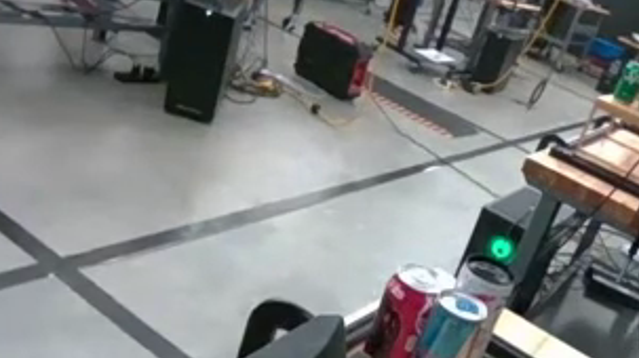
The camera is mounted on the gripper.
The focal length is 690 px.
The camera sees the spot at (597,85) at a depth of 5.8 m.
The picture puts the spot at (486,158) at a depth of 4.7 m.
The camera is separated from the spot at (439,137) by 4.9 m.
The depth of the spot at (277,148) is 3.9 m.
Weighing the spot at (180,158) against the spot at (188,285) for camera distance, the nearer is the spot at (188,285).
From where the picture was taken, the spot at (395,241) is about 3.2 m away.
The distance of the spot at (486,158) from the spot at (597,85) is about 1.8 m.
